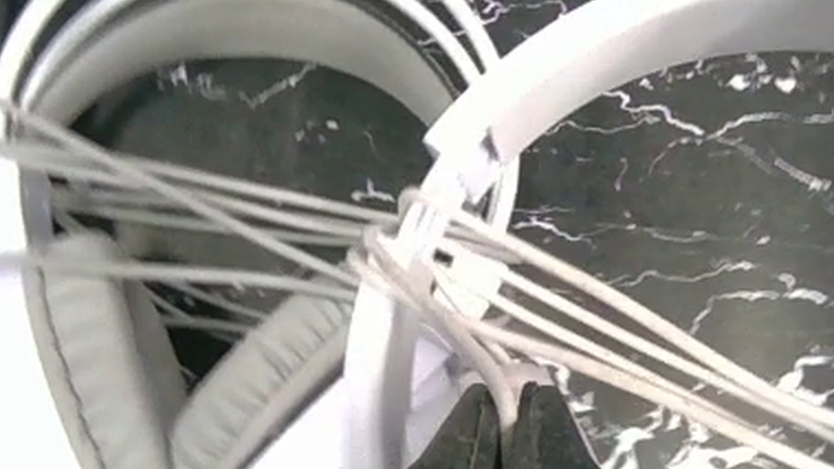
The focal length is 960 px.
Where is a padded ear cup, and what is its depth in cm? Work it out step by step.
Location: (108, 357)
Edges: (62, 416), (182, 378)
Size in pixels = √((182 - 62)² + (416 - 378)²) = 126 px
True size ≈ 3.6 cm
Distance from the camera = focal length · true size / size in pixels = 960 · 3.6 / 126 = 27.4 cm
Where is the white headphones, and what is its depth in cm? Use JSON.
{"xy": [755, 5], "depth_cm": 18.9}
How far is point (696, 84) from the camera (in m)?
0.41
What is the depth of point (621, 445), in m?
0.40
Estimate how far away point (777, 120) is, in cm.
41.7
